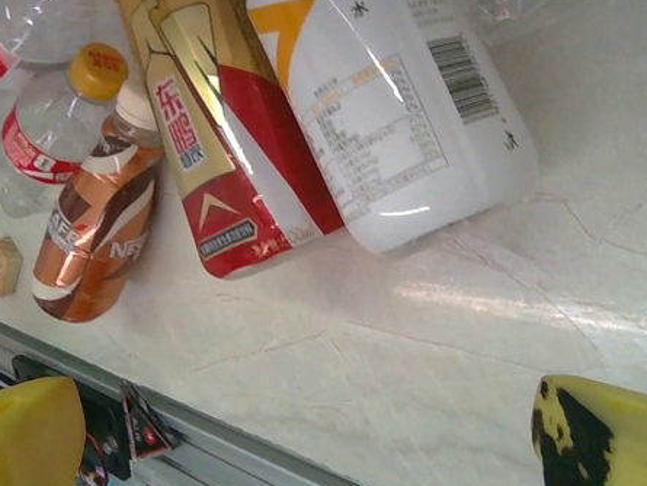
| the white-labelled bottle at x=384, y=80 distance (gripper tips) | 4.0 in |
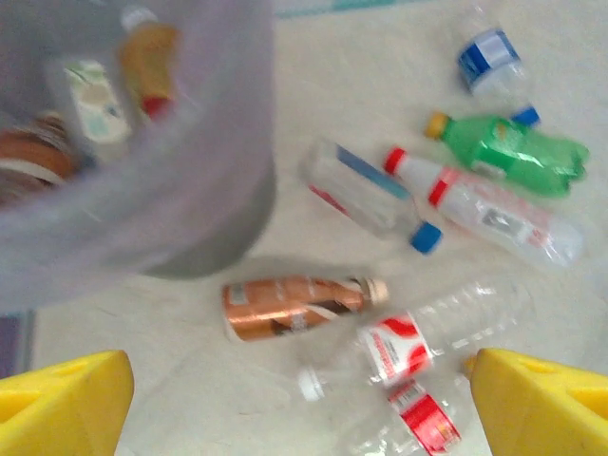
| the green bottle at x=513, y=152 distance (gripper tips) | 14.7 in |
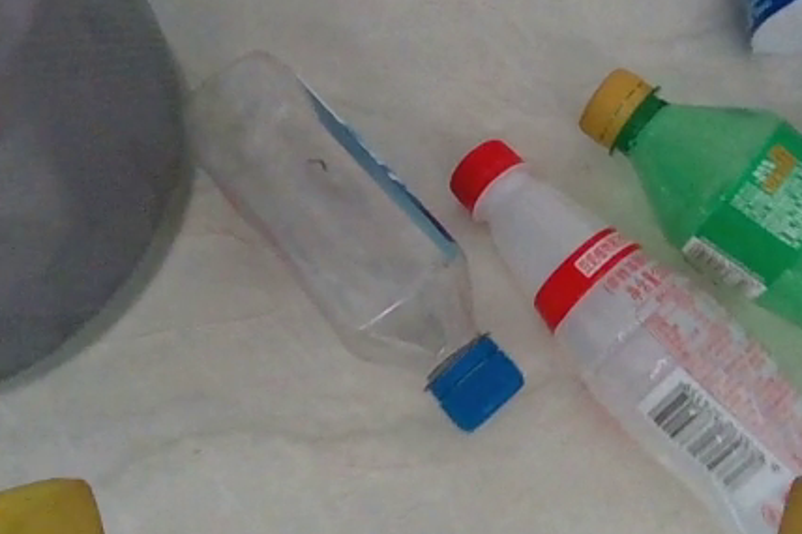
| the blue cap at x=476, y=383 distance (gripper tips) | 6.4 in |
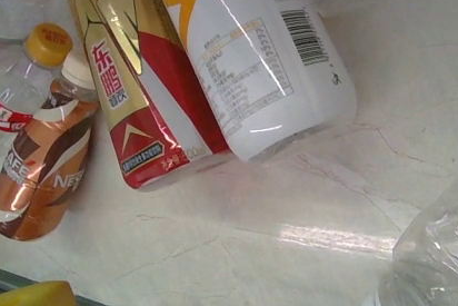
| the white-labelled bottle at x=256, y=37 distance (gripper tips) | 4.8 in |
